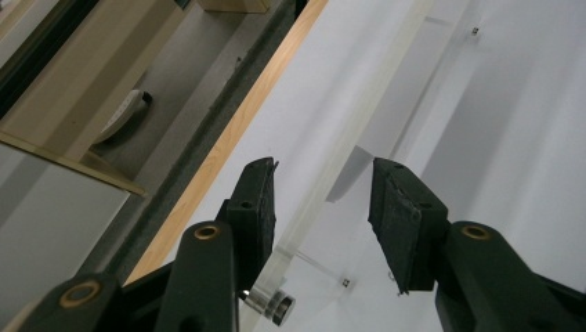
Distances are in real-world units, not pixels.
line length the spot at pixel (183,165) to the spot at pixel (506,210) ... 52 inches
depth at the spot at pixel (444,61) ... 13 inches
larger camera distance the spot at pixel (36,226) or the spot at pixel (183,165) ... the spot at pixel (183,165)
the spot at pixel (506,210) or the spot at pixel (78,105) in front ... the spot at pixel (506,210)
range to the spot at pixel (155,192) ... 55 inches
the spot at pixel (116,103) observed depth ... 48 inches
